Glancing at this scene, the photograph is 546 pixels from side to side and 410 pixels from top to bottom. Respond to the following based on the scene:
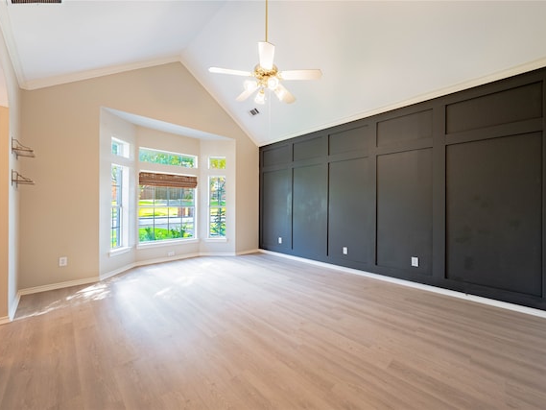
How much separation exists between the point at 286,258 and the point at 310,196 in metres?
1.54

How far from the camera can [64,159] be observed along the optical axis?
385 centimetres

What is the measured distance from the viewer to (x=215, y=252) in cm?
607

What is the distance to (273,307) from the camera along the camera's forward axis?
3.02 meters

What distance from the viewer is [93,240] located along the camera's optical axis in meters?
4.08

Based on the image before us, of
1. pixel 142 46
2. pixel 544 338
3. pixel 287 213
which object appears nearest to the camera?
pixel 544 338

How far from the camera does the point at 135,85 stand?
14.8 feet

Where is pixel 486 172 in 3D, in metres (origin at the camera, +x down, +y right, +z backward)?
(-0.42, 2.74, -3.13)

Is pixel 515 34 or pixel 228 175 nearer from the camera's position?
pixel 515 34

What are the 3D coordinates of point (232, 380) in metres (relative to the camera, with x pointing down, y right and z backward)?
(1.25, -0.28, -1.77)

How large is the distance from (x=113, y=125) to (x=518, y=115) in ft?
19.6

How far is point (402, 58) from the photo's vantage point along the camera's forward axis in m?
3.29

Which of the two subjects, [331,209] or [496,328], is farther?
[331,209]

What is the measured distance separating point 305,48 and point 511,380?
4289 millimetres

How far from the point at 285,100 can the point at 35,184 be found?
3705 mm

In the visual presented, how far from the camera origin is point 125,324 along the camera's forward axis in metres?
2.64

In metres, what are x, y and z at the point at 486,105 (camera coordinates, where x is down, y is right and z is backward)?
(-1.29, 2.75, -3.14)

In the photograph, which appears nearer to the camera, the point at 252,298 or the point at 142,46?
the point at 252,298

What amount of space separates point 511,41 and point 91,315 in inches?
220

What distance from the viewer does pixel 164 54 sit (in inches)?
181

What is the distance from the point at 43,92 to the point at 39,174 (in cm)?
119

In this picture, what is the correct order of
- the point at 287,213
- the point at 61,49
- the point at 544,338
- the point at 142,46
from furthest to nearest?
the point at 287,213, the point at 142,46, the point at 61,49, the point at 544,338

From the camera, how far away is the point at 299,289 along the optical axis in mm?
3670
